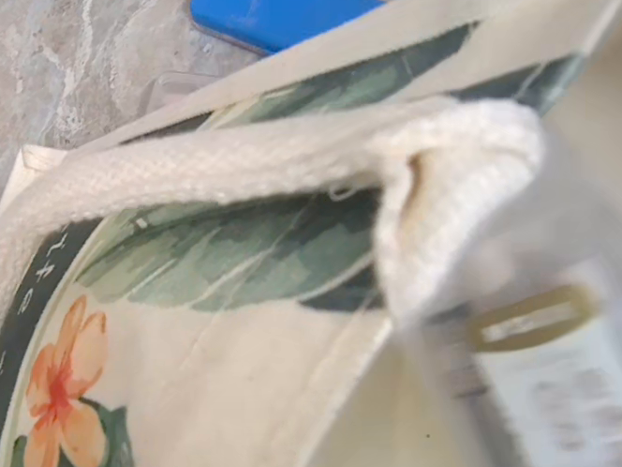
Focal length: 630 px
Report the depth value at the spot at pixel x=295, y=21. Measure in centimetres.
Approximately 41.9 cm.
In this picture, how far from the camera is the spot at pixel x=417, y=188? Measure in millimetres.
Approximately 90 mm.
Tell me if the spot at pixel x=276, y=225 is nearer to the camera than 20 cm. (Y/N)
Y.
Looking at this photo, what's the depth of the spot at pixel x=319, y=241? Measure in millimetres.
Approximately 93 mm.
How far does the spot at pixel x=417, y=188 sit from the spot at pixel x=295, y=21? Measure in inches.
Approximately 13.8 in.
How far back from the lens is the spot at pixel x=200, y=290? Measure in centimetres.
Approximately 10.0 cm.
